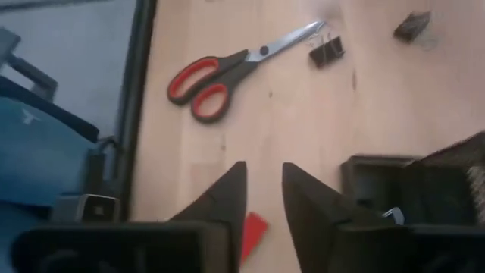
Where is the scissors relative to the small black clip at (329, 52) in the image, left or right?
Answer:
Left
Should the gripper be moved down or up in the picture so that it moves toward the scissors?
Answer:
Up
